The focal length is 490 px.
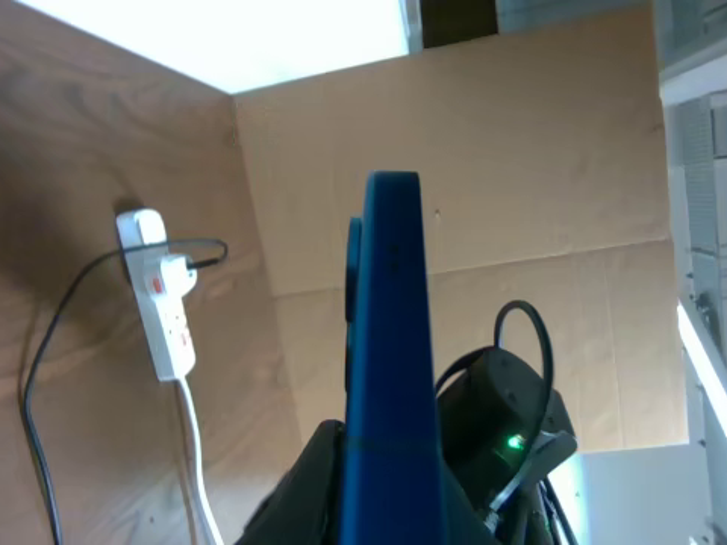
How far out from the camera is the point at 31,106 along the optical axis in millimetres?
469

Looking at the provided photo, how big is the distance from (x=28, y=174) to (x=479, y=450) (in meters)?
0.46

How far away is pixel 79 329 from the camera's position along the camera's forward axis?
0.49 meters

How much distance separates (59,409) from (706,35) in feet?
9.00

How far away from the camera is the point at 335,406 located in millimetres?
1051

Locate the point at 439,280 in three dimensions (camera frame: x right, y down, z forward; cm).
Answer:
(14.8, 1.6, 94.7)

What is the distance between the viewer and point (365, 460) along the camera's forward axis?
65mm

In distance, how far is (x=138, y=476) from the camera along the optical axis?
53.9cm

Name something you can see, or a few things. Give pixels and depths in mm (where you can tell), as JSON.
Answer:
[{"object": "white cord", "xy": [197, 456]}, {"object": "white strip", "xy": [161, 295], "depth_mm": 557}, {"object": "phone", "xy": [390, 333], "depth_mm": 79}]

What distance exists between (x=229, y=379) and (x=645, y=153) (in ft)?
2.62

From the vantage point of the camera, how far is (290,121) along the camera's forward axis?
36.89 inches

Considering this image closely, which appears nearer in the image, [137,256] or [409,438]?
[409,438]

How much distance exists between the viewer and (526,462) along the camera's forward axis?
245mm

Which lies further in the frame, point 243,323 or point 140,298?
point 243,323

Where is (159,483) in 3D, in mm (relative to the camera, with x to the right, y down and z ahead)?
(-235, 244, 572)

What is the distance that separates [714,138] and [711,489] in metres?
2.44

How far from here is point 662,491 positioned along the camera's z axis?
3.44 metres

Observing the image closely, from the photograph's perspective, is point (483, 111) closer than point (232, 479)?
No
